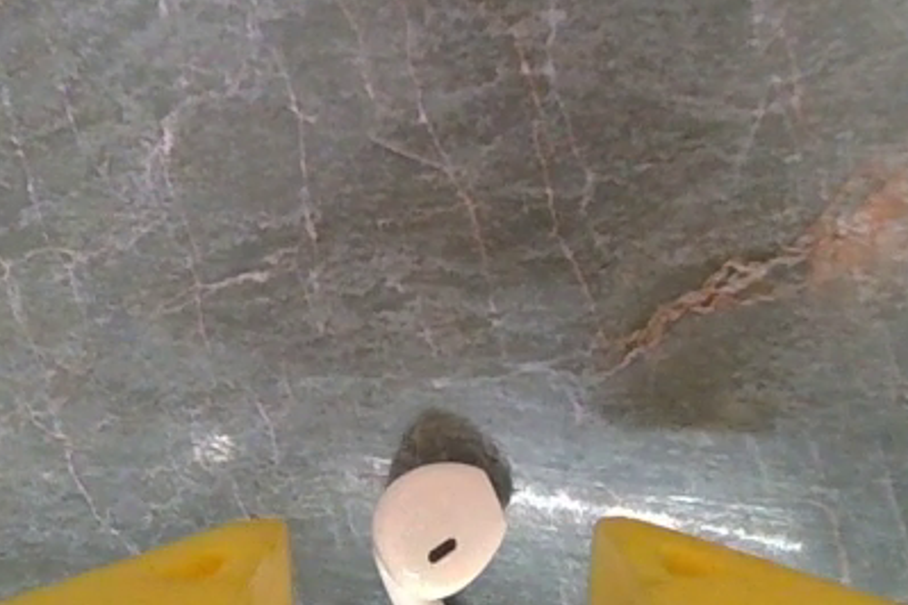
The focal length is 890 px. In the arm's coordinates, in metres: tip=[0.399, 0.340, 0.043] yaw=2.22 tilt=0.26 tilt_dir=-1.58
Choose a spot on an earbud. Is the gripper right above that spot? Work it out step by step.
Earbud: pixel (433, 535)
Where the gripper would land: (462, 490)
Gap right in the image ≈ -0.003 m
Gap up in the image ≈ -0.004 m
Image right, in the arm's axes = (cos(yaw), sin(yaw)) = (cos(2.22), sin(2.22)) = (-0.605, 0.797)
Image up, in the arm's axes = (-sin(yaw), cos(yaw)) = (-0.797, -0.605)
Move = gap right · image right + gap up · image up = -0.003 · (-0.605, 0.797) + (-0.004) · (-0.797, -0.605) = (0.005, 0.000) m
Target = tip + move = (0.399, 0.340) + (0.005, 0.000) = (0.404, 0.340) m
Length of the move = √(0.005² + 0.000²) = 0.005 m
Lined up (within 0.02 m)? 0.005 < 0.02, so yes
